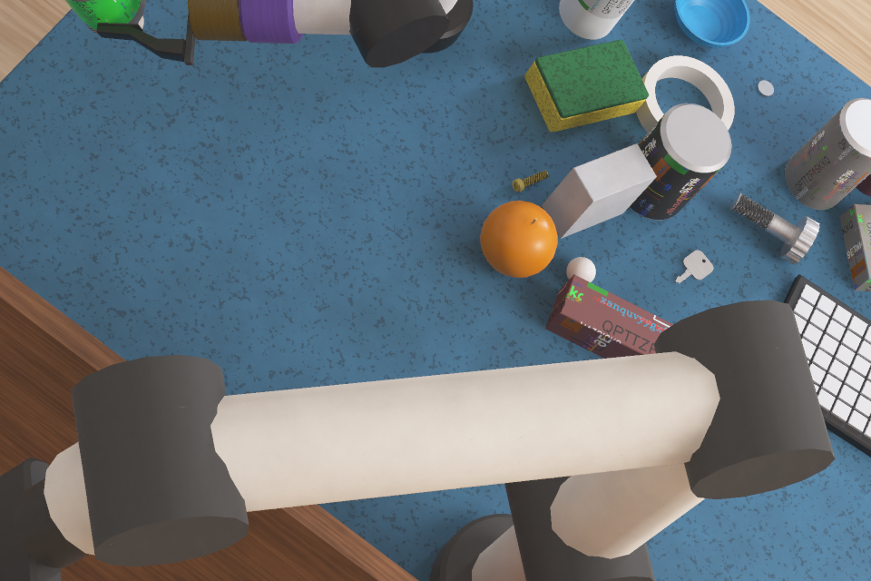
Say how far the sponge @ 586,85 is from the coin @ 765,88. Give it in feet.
0.7

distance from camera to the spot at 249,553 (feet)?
5.4

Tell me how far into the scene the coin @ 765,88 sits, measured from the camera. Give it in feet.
7.2

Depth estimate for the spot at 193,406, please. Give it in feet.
4.4

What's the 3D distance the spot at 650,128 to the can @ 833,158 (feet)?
0.6

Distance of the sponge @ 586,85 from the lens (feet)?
6.8

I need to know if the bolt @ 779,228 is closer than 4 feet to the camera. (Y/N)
N.

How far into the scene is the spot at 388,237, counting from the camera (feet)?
6.4

